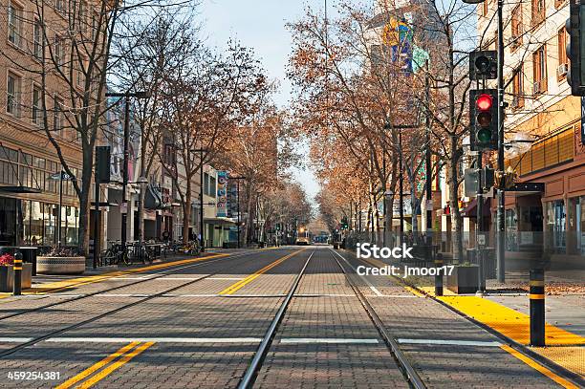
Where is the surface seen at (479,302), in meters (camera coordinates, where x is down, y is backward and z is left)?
(2.62, -18.05, -4.54)

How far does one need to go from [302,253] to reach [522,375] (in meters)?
56.6

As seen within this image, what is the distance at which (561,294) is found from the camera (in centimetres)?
1989

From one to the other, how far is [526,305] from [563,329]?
4.29 metres

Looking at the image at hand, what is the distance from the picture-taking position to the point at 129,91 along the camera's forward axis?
35.3 meters

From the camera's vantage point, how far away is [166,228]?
7794 centimetres

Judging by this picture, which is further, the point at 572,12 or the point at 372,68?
the point at 372,68

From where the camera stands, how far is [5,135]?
36.2m

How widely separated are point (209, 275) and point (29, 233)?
49.7 feet

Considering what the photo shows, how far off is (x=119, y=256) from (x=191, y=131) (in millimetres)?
18035

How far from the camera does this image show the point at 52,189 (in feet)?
143

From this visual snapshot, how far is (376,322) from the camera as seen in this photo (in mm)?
13852

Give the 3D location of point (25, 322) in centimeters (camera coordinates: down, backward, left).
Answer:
(237, -1377, 495)

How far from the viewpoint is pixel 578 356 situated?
10.2 m

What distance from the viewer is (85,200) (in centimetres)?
3231

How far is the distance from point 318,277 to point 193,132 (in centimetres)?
2927

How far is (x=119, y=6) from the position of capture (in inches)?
1168

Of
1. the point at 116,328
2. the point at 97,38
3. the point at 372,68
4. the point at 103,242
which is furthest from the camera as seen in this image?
the point at 103,242

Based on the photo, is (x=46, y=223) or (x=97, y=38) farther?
(x=46, y=223)

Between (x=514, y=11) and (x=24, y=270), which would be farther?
(x=514, y=11)

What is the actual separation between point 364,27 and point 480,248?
20894 millimetres

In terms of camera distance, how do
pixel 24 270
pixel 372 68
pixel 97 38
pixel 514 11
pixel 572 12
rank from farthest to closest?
pixel 372 68 > pixel 97 38 > pixel 514 11 > pixel 24 270 > pixel 572 12

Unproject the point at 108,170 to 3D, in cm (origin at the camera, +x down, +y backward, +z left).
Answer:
(-109, -3403, 843)
